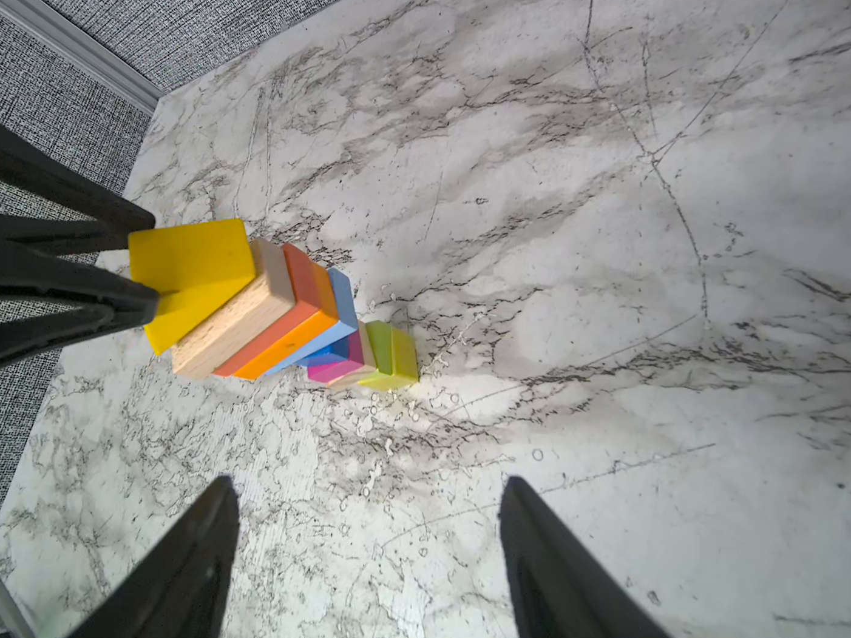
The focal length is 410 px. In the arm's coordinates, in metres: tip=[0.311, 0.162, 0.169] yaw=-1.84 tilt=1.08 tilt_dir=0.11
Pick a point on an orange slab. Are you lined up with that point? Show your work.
Orange slab: at (307, 321)
Spot straight below the gripper: (538, 498)
Gap right in the image: about -0.053 m
Gap up in the image: about 0.063 m
Image right, in the arm's axes = (cos(yaw), sin(yaw)) = (cos(-1.84), sin(-1.84)) = (-0.266, -0.964)
Image up, in the arm's axes = (-sin(yaw), cos(yaw)) = (0.964, -0.266)
Move = gap right * image right + gap up * image up = -0.053 * (-0.266, -0.964) + 0.063 * (0.964, -0.266) = (0.075, 0.034) m
Goal = tip + move = (0.311, 0.162) + (0.075, 0.034) = (0.386, 0.196) m
Distance to move = sqrt(0.075^2 + 0.034^2) = 0.082 m
Lined up (within 0.02 m)? 0.082 >= 0.02, so no
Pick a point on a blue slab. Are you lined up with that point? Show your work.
Blue slab: at (343, 293)
Spot straight below the gripper: (538, 498)
Gap right in the image: about -0.050 m
Gap up in the image: about 0.083 m
Image right, in the arm's axes = (cos(yaw), sin(yaw)) = (cos(-1.84), sin(-1.84)) = (-0.266, -0.964)
Image up, in the arm's axes = (-sin(yaw), cos(yaw)) = (0.964, -0.266)
Move = gap right * image right + gap up * image up = -0.050 * (-0.266, -0.964) + 0.083 * (0.964, -0.266) = (0.093, 0.026) m
Goal = tip + move = (0.311, 0.162) + (0.093, 0.026) = (0.404, 0.188) m
Distance to move = sqrt(0.093^2 + 0.026^2) = 0.097 m
Lined up (within 0.02 m)? 0.097 >= 0.02, so no
